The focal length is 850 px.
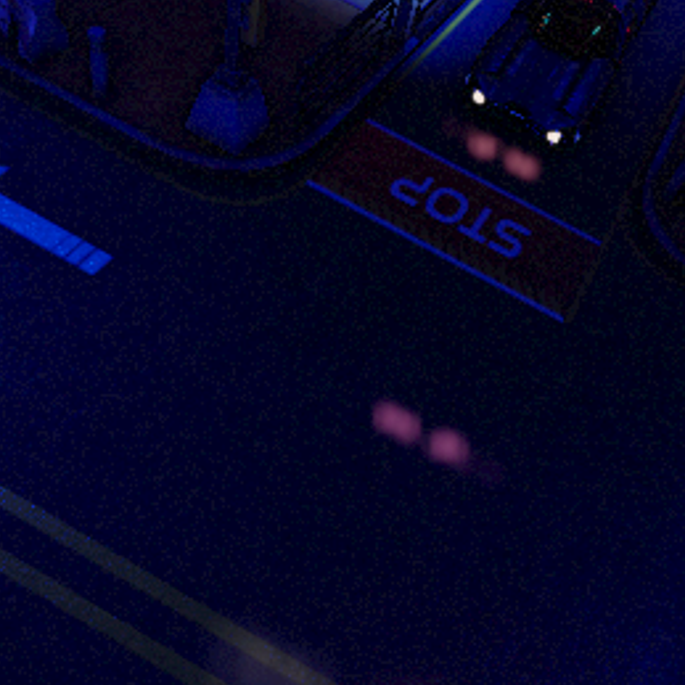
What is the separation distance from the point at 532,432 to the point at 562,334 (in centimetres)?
167

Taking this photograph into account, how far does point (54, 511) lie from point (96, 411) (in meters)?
1.16

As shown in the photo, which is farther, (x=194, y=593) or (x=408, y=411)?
(x=408, y=411)

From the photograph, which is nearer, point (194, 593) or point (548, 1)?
point (194, 593)

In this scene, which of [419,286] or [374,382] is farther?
[419,286]

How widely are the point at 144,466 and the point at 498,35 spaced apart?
8641mm

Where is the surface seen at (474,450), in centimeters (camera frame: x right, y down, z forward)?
(164, 126, 1009)

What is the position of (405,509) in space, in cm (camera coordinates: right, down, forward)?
(77, 181, 956)

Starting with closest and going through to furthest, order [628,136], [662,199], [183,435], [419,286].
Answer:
1. [183,435]
2. [419,286]
3. [662,199]
4. [628,136]

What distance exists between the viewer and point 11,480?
9.17 m

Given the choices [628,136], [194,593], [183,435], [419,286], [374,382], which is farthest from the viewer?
[628,136]

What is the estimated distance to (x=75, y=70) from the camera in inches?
488

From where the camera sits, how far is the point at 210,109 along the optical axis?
11.7 meters

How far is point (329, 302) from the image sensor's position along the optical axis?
11004 millimetres

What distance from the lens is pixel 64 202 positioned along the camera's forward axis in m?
11.3

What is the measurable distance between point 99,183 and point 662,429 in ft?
26.3

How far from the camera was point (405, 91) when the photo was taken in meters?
13.7

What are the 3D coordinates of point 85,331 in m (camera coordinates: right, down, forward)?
(-2.83, -0.17, 10.24)

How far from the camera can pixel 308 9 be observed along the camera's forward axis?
1419 cm

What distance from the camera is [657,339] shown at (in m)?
11.5

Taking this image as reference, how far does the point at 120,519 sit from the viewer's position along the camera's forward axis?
907cm

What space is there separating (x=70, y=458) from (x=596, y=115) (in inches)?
360

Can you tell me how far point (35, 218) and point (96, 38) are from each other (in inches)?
97.7
